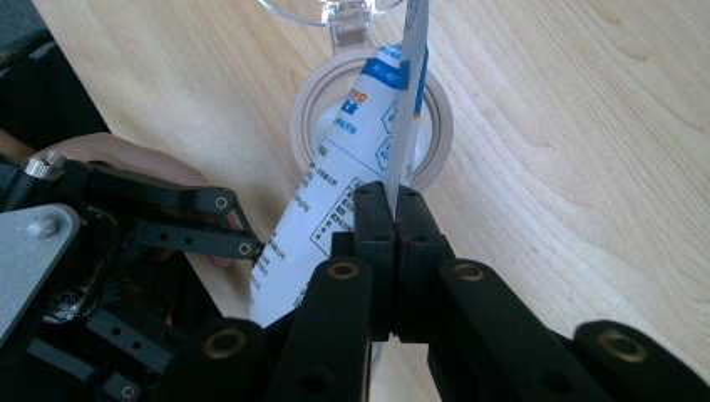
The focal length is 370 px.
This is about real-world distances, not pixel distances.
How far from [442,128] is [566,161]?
14.2 centimetres

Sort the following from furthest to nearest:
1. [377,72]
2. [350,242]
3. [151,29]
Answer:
[151,29] → [377,72] → [350,242]

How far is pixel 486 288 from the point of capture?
68 mm

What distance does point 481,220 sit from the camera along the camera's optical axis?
0.261 meters

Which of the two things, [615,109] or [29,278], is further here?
[615,109]

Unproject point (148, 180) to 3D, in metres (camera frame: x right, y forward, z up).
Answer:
(-0.088, 0.155, 0.009)

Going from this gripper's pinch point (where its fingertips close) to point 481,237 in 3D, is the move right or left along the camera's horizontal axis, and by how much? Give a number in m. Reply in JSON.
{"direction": "right", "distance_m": 0.082}

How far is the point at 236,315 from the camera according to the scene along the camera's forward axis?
26.1 centimetres

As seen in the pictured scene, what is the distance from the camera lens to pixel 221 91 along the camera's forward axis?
27.3 cm

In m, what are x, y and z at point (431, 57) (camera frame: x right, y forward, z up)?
(0.057, 0.271, 0.107)

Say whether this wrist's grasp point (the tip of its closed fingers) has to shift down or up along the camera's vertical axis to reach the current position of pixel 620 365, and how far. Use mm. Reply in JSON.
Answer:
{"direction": "down", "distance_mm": 17}

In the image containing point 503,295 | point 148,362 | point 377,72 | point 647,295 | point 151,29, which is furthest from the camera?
point 151,29

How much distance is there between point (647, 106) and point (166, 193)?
1.048ft

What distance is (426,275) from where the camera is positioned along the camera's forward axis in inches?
3.15

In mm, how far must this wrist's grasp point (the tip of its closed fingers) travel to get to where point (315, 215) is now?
32

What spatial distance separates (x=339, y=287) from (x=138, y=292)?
0.498 ft

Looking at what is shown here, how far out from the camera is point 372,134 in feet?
0.420

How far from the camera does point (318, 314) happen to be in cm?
6.1

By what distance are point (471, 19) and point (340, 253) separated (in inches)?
9.99

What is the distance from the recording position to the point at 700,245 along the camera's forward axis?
0.839 ft

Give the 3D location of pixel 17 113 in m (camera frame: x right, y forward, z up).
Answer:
(-0.295, 0.317, 0.077)

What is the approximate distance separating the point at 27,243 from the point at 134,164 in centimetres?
9.0

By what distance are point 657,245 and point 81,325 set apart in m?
0.347

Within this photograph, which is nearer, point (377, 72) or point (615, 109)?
point (377, 72)

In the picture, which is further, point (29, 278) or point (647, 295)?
point (647, 295)

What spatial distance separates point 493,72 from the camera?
269mm

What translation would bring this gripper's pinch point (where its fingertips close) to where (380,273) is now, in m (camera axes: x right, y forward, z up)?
(-0.003, -0.031, -0.010)
